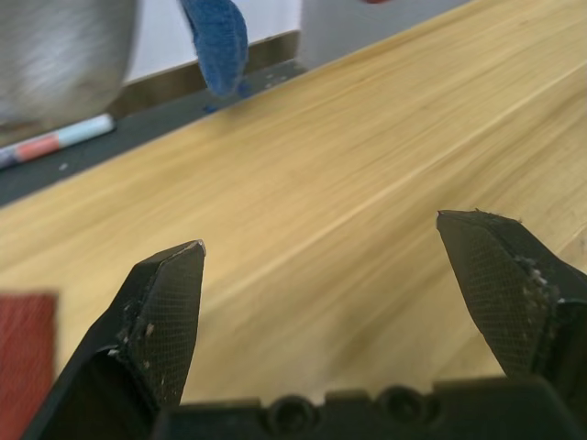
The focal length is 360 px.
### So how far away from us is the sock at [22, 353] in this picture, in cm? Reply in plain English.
Seen from the camera, the sock at [22, 353] lies at a depth of 13.5 cm.

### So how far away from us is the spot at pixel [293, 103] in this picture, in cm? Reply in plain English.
Seen from the camera, the spot at pixel [293, 103] lies at a depth of 24.4 cm.

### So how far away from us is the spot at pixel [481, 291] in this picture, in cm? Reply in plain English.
Seen from the camera, the spot at pixel [481, 291] lies at a depth of 8.4 cm.

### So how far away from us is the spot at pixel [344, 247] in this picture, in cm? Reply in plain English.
Seen from the camera, the spot at pixel [344, 247] lies at a depth of 19.1 cm.

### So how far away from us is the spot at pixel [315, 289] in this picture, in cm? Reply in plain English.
Seen from the camera, the spot at pixel [315, 289] lies at a depth of 17.7 cm.

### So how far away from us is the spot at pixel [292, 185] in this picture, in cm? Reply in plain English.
Seen from the camera, the spot at pixel [292, 185] lies at a depth of 20.8 cm.

